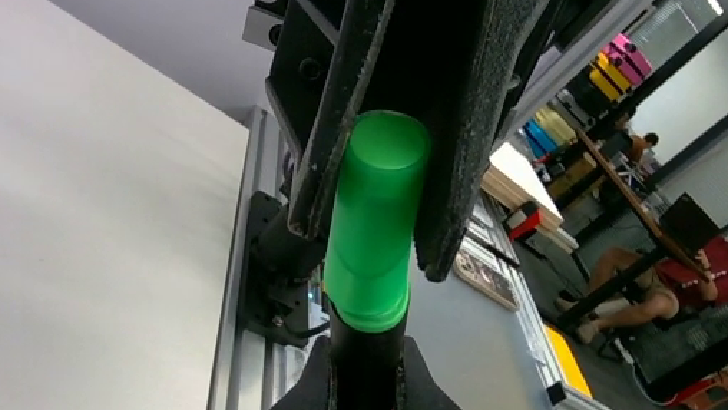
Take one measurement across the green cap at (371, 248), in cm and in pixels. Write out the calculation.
Physical span ≈ 4.0 cm
Edges: (360, 329), (390, 112)
Span in the image = √((390 - 360)² + (329 - 112)²) = 219 px
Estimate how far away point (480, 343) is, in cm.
77.0
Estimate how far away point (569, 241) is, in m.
1.420
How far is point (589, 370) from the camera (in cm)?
335.7
